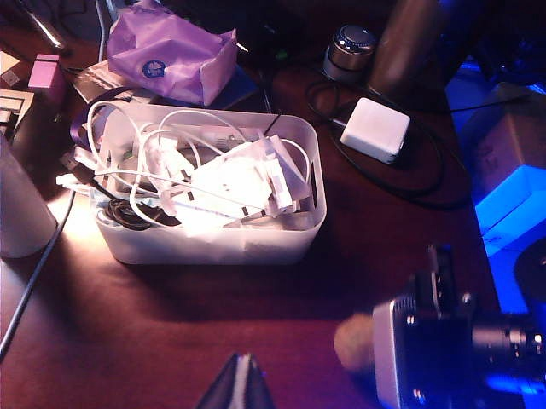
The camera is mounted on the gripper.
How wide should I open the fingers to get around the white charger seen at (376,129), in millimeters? 79 millimeters
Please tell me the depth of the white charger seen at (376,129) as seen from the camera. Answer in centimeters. 53.5 centimeters
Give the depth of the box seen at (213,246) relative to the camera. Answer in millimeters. 388 millimeters
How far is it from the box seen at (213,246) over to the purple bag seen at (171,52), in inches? 9.8 inches
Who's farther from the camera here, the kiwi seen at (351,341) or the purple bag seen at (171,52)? the purple bag
